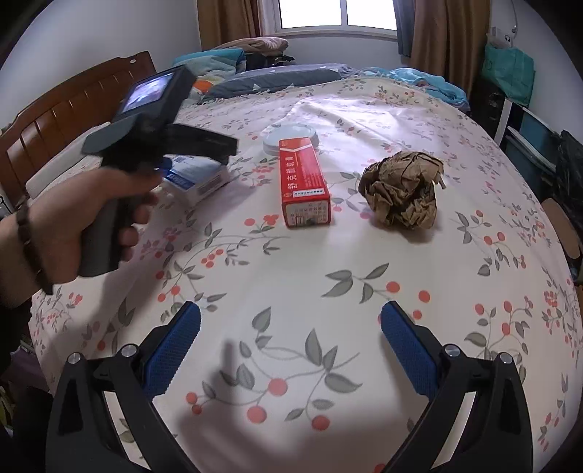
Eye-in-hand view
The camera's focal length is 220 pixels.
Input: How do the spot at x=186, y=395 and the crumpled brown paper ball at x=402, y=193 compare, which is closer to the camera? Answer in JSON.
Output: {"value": "spot at x=186, y=395"}
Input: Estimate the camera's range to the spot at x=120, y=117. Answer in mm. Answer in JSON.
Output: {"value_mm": 149}
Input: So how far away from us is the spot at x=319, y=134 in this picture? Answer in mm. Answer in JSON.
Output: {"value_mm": 345}
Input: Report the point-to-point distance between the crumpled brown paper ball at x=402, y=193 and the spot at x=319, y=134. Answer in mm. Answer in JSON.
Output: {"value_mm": 237}
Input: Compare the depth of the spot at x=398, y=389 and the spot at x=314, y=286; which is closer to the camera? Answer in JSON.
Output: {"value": "spot at x=398, y=389"}
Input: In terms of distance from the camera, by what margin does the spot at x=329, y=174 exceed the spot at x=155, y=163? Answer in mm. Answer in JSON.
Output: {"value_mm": 89}
